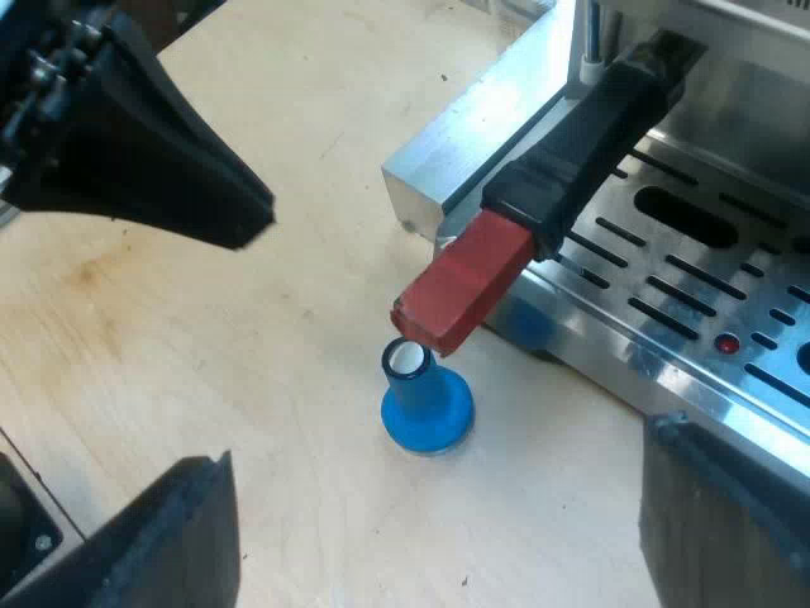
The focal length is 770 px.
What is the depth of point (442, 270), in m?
0.242
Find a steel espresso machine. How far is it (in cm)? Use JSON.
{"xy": [684, 361], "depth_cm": 36.1}
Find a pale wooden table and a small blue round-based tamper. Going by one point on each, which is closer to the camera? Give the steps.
Pale wooden table: pixel (253, 380), depth ≈ 46.5 cm
Small blue round-based tamper: pixel (427, 403), depth ≈ 39.3 cm
Compare the depths: 39.3 < 46.5
Closer to the camera: small blue round-based tamper
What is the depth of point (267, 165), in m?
0.556
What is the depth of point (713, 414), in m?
0.349
